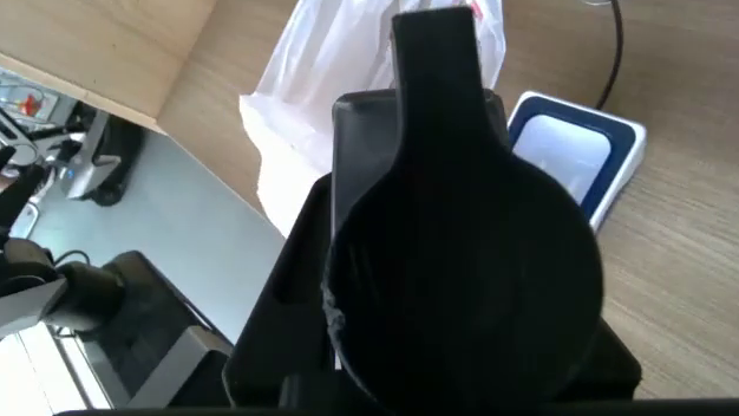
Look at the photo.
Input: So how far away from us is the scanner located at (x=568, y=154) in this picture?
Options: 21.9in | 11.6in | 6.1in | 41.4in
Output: 11.6in
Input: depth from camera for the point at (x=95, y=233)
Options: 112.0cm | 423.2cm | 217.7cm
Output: 217.7cm
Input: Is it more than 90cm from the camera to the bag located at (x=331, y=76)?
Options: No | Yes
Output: No
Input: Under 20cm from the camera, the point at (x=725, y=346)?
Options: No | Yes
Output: No
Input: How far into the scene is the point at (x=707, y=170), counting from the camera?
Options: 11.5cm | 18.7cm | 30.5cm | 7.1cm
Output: 30.5cm
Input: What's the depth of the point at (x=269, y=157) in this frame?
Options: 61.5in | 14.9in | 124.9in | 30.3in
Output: 14.9in
